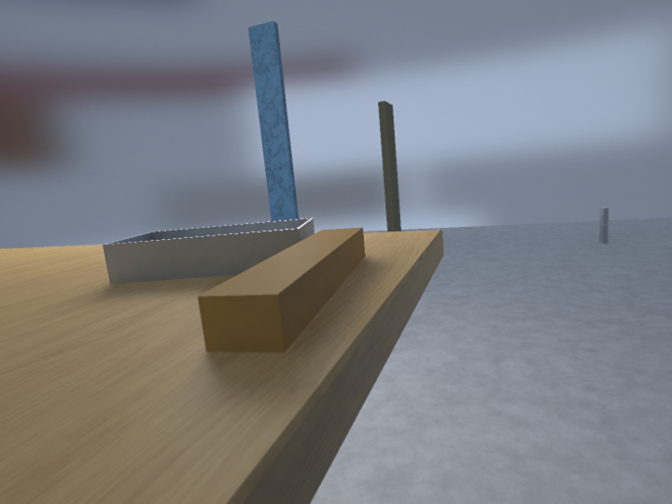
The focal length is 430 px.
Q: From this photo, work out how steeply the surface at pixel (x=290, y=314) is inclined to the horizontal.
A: About 90 deg
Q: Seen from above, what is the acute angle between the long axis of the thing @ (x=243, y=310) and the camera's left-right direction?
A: About 76 deg
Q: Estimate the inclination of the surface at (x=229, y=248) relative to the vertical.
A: About 0 deg
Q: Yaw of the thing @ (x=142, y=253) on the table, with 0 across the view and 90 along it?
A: About 5 deg
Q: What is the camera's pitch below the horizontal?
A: About 10 deg
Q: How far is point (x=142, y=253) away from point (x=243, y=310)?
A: About 195 mm
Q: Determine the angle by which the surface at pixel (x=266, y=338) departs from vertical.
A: About 0 deg
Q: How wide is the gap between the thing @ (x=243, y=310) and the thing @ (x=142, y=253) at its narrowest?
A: About 5 mm
